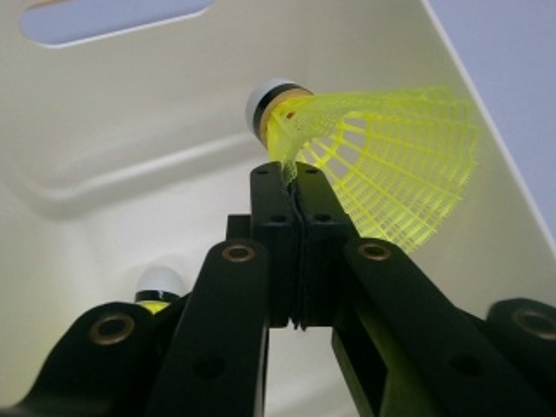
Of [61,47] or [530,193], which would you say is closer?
[61,47]

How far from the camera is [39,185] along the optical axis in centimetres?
21.9

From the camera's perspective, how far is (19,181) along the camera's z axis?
0.209 meters

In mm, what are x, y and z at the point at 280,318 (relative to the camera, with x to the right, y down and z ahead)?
(1, 27, 92)

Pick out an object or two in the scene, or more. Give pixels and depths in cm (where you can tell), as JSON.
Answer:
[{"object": "yellow shuttlecock", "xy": [376, 164]}, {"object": "slot handle", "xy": [117, 18], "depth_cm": 26.2}]

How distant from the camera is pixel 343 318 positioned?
8.5cm

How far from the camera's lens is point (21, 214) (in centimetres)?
21.6

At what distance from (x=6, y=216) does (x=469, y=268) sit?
0.302 metres

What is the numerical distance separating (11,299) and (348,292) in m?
0.215

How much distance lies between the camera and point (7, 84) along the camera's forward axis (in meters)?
0.161

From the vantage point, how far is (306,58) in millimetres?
201

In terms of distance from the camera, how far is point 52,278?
0.214 m

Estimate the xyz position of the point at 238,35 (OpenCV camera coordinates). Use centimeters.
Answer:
(-2.0, -8.9, 19.4)

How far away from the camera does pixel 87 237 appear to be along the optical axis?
0.223 m

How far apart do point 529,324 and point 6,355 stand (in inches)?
9.73

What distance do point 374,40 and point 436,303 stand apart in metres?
0.125

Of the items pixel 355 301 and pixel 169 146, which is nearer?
pixel 355 301

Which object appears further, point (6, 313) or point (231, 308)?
point (6, 313)
